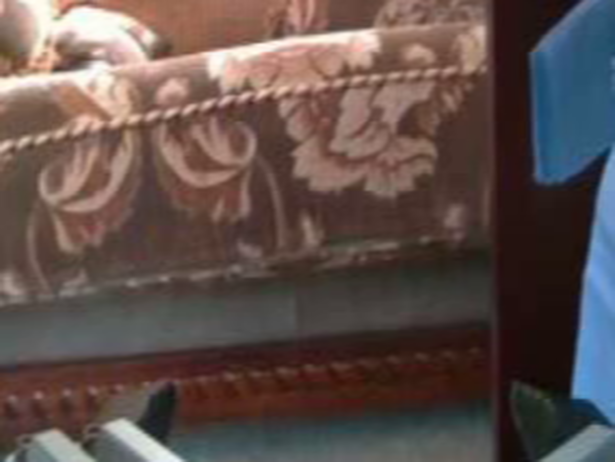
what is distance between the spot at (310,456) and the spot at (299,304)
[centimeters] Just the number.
18.2

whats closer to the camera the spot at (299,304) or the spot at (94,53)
spot at (299,304)

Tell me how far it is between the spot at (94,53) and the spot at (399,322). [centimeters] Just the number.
75.1

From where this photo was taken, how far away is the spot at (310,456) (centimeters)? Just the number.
106.6

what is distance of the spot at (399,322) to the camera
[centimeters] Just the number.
102.1

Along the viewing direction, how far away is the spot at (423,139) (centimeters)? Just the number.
89.4

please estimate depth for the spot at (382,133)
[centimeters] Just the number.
89.4

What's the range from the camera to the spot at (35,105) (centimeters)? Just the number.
92.0

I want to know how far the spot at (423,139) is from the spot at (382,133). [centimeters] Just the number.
5.3

